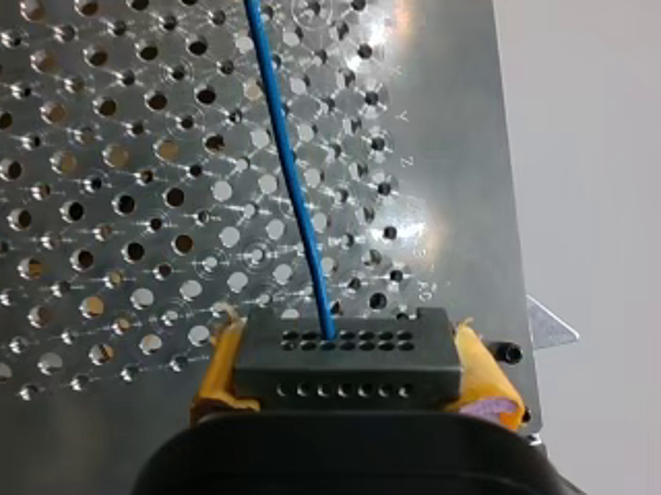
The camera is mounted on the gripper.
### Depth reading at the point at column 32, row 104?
It's roughly 250 millimetres from the lens.

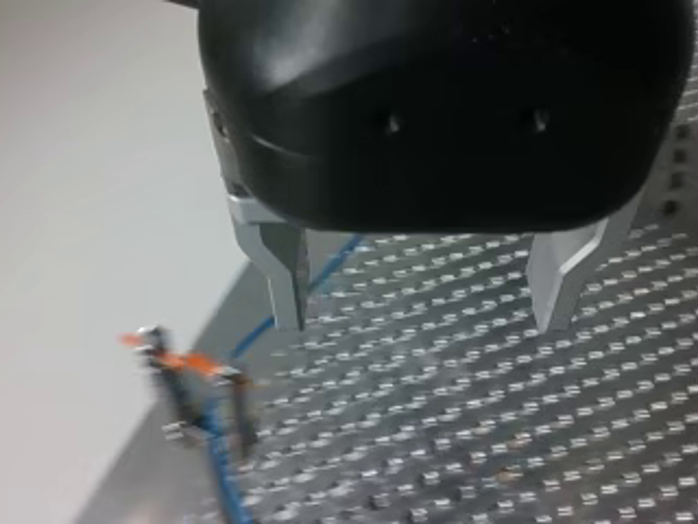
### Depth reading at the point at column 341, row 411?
It's roughly 361 millimetres from the lens.

